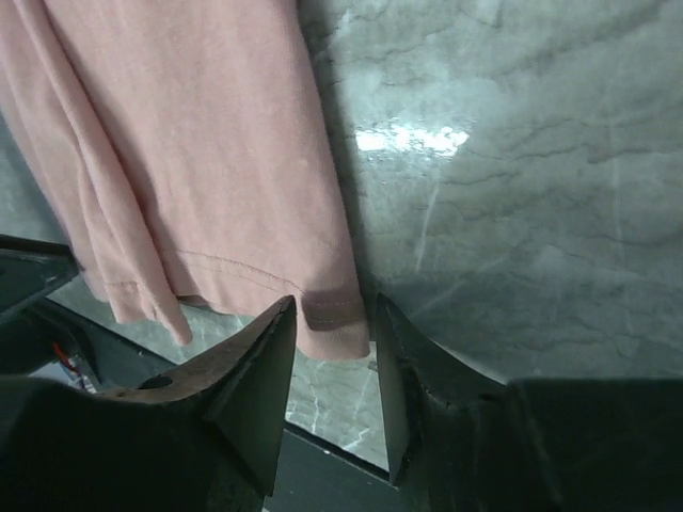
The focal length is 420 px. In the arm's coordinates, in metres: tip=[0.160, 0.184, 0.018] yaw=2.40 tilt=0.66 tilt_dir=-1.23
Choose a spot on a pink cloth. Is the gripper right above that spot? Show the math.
Pink cloth: pixel (164, 120)
Going straight down, the gripper lands at: (335, 305)
Gap right in the image ≈ -0.075 m
Gap up in the image ≈ 0.055 m
Image right, in the arm's axes = (cos(yaw), sin(yaw)) = (cos(2.40), sin(2.40)) = (-0.737, 0.675)
Image up, in the arm's axes = (-sin(yaw), cos(yaw)) = (-0.675, -0.737)
Move = gap right × image right + gap up × image up = -0.075 × (-0.737, 0.675) + 0.055 × (-0.675, -0.737) = (0.018, -0.091) m
New position = tip + move = (0.160, 0.184) + (0.018, -0.091) = (0.178, 0.093) m
Length of the move = √(0.018² + (-0.091)²) = 0.093 m
Lined up (within 0.02 m)? 0.093 ≥ 0.02, so no
